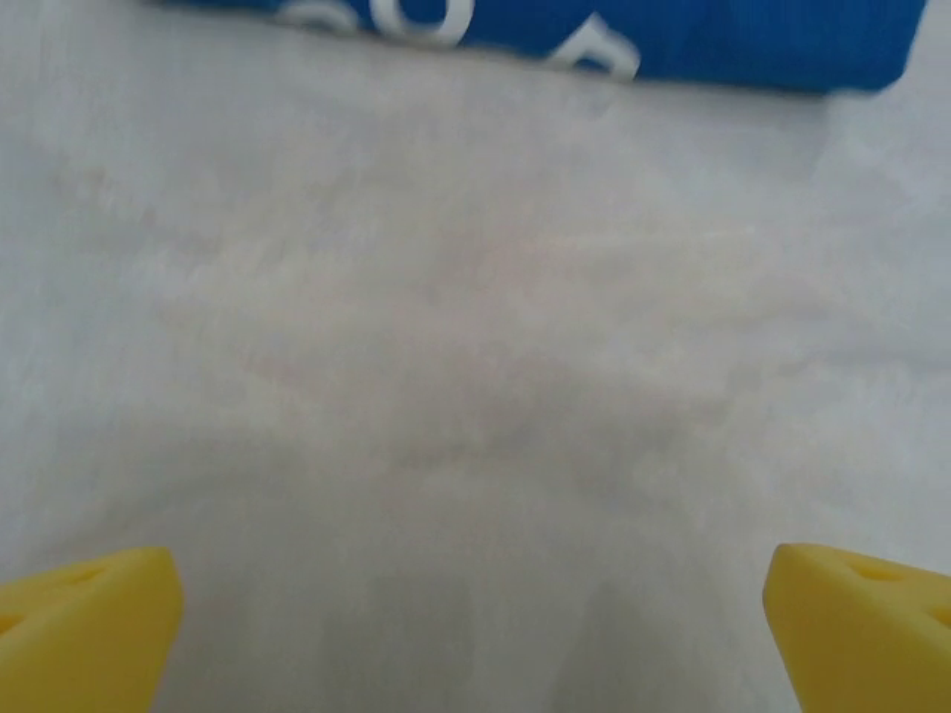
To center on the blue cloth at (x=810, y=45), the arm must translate right.
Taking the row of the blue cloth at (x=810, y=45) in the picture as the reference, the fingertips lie below it.
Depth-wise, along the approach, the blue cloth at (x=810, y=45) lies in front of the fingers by 0.13 m.
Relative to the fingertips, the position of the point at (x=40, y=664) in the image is lower.
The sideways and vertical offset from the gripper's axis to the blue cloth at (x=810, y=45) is 0.10 m to the right and 0.08 m up.
